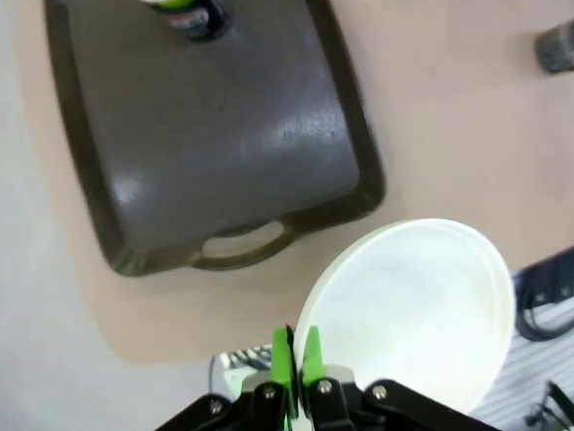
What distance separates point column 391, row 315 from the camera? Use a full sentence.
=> The z-distance from the camera to point column 391, row 315 is 15.6cm.
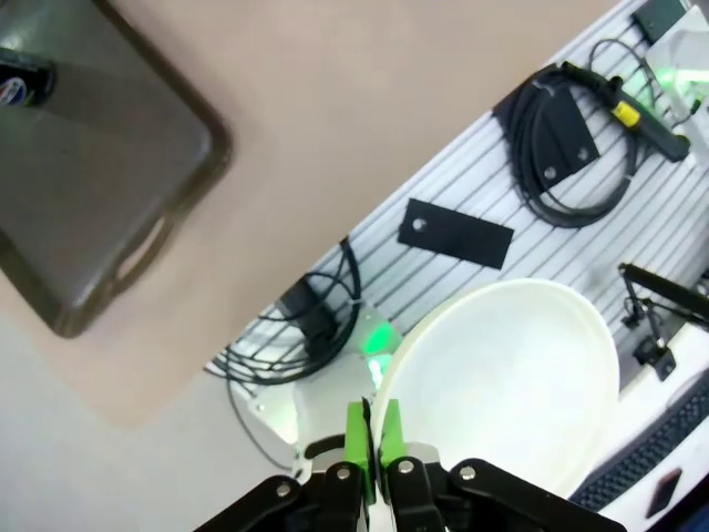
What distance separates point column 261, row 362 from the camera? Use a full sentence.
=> The z-distance from the camera to point column 261, row 362 is 50.7cm.
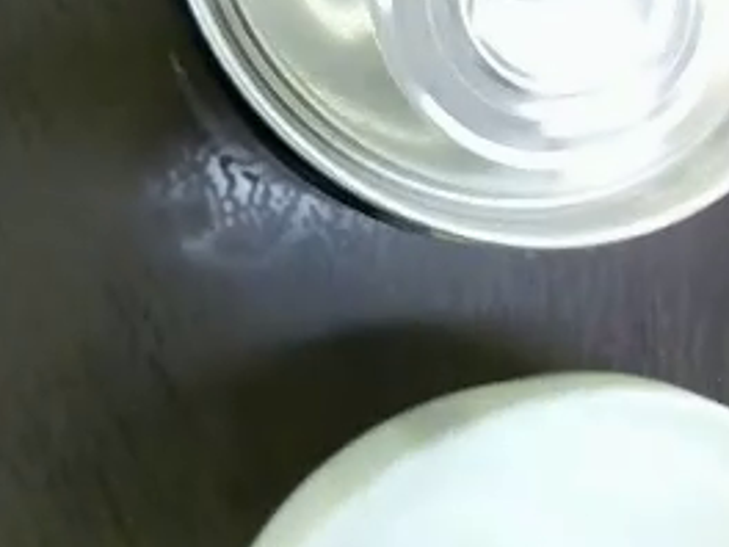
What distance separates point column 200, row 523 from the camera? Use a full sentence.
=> The z-distance from the camera to point column 200, row 523 is 18.4cm.
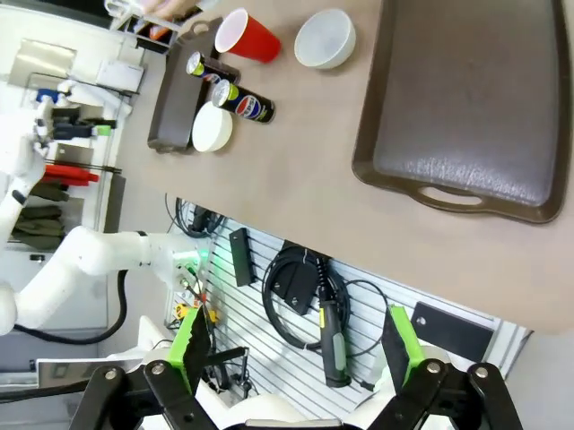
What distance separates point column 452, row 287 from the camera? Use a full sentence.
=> The z-distance from the camera to point column 452, row 287 is 37.0cm.
